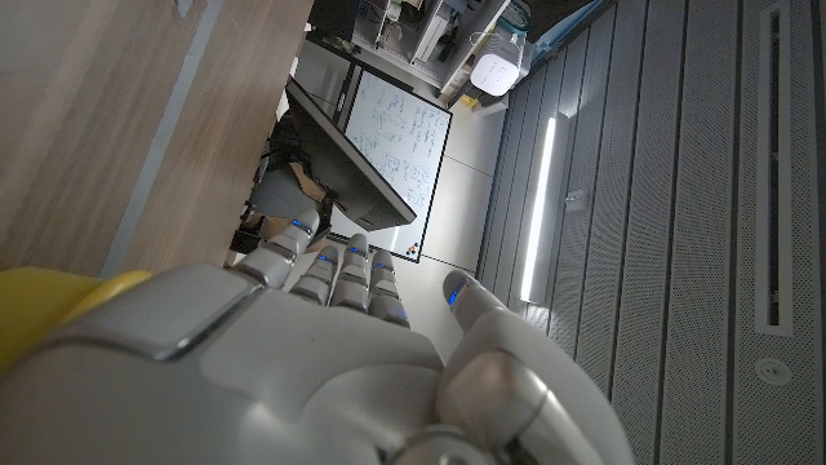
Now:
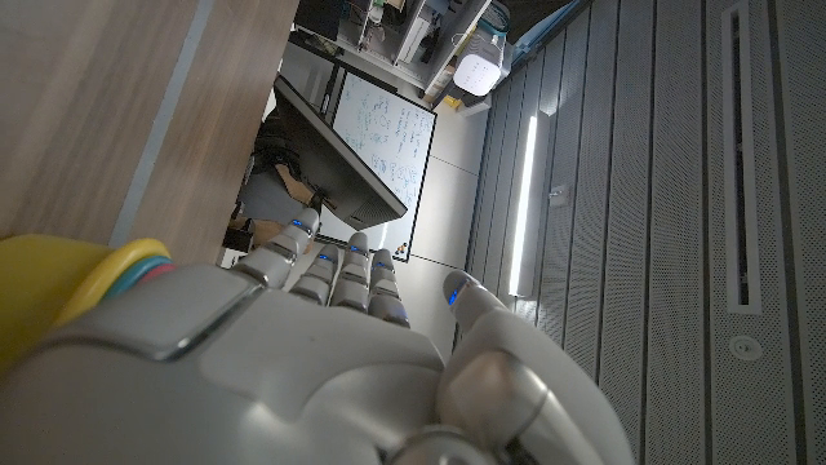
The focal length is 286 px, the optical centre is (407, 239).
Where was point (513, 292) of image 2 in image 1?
[524, 298]
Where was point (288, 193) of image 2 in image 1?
[302, 191]
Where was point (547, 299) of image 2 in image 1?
[561, 306]
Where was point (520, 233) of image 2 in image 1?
[534, 237]
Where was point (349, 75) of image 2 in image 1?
[365, 74]
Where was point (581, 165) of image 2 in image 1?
[600, 170]
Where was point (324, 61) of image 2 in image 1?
[341, 59]
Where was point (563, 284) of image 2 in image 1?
[577, 292]
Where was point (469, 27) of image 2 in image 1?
[487, 26]
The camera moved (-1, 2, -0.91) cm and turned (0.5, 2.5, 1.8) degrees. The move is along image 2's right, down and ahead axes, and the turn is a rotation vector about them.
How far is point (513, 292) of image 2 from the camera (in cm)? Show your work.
Match in image 1: (524, 298)
Lens distortion: small
Corrected for the turn = (524, 298) rotated by (-0.5, -2.5, -1.8) degrees = (512, 296)
Disparity in y = 296 - 292 = 4 px, too small to triangulate
Depth ≈ 187.7 cm
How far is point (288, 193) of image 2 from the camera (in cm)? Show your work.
Match in image 1: (302, 191)
Lens distortion: small
Corrected for the turn = (302, 191) rotated by (-0.5, -2.5, -1.8) degrees = (286, 196)
Disparity in y = 196 - 193 = 3 px, too small to triangulate
Depth ≈ 171.5 cm
